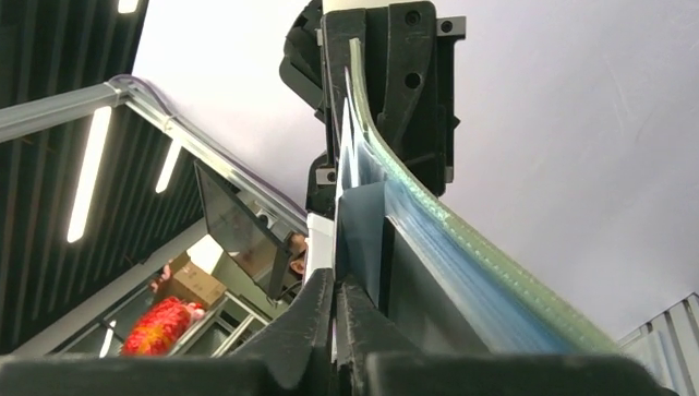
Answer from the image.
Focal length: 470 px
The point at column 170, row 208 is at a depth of 451.9 centimeters.
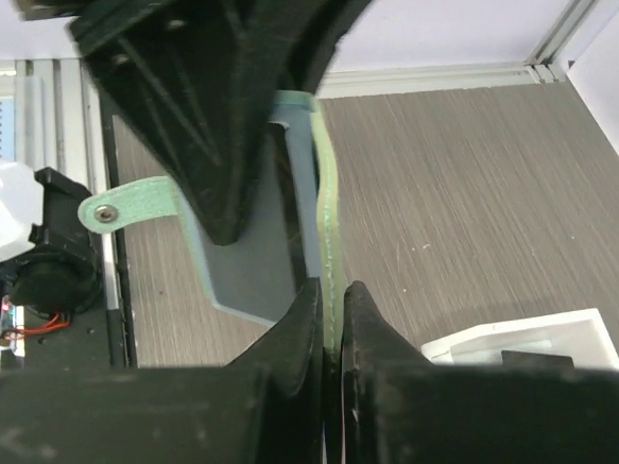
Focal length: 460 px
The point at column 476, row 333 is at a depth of 42.8 centimeters.
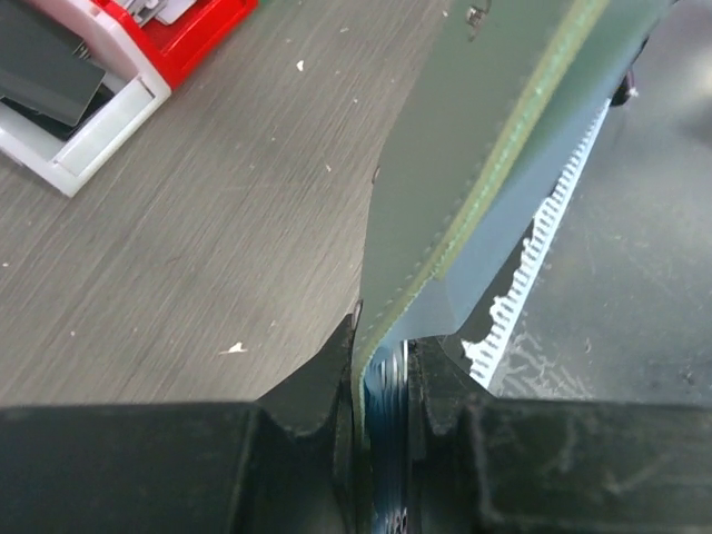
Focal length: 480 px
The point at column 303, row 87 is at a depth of 47.8 centimeters.
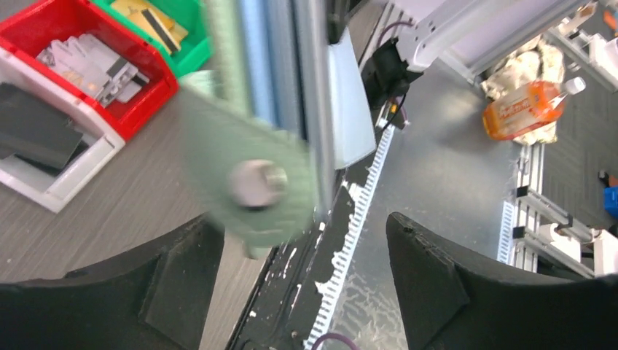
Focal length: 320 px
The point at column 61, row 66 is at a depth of 42.9 centimeters.
